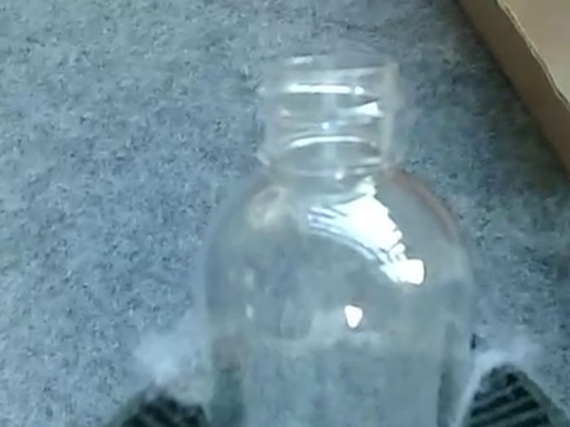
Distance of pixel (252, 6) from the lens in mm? 302
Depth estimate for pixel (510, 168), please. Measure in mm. 247
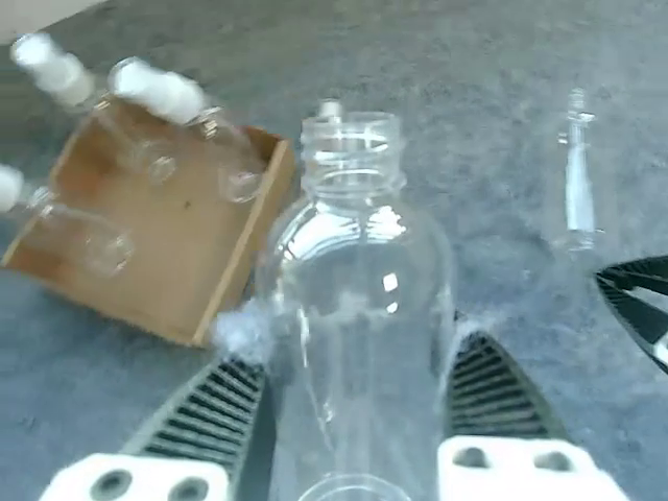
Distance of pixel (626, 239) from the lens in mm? 317
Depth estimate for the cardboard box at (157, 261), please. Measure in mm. 352
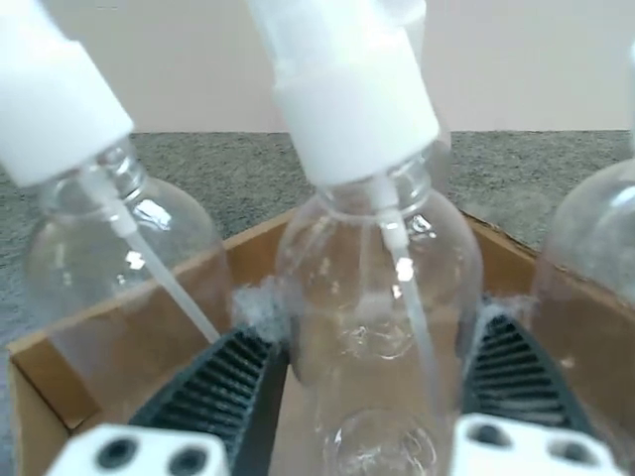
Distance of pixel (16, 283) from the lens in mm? 228
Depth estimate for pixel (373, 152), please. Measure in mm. 78
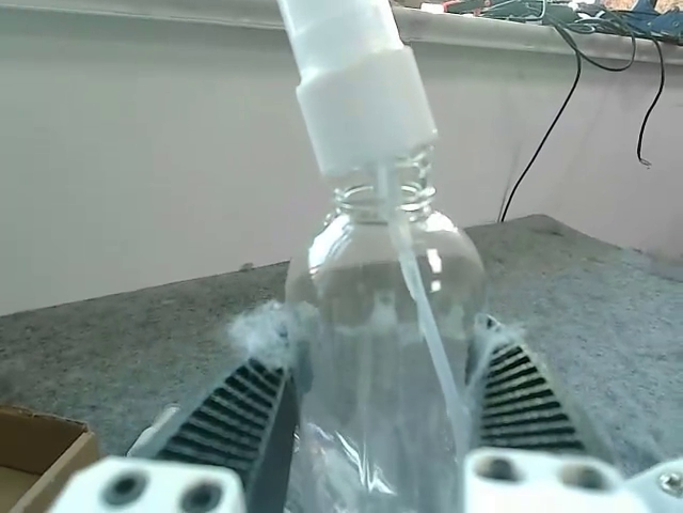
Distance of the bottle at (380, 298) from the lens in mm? 103
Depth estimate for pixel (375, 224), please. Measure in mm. 101
